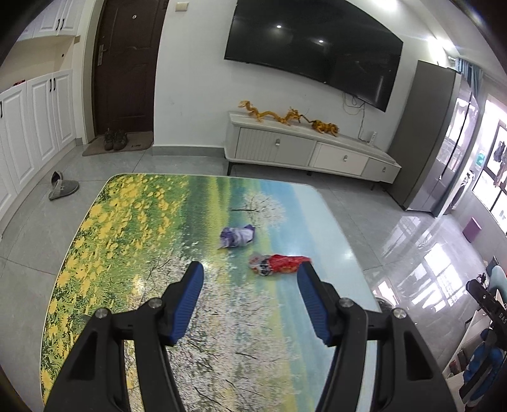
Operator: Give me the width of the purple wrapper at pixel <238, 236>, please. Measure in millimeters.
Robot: The purple wrapper at pixel <238, 236>: about 35 mm.
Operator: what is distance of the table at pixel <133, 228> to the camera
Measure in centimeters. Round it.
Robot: Roughly 32 cm.
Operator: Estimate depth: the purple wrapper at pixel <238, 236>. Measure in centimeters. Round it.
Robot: Roughly 32 cm from the viewpoint.
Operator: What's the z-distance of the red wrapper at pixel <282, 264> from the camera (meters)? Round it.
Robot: I'd estimate 0.31 m.
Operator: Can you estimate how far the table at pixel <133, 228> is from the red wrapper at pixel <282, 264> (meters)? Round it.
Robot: I'd say 0.28 m.
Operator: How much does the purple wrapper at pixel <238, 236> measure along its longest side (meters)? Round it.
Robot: That's around 0.06 m.
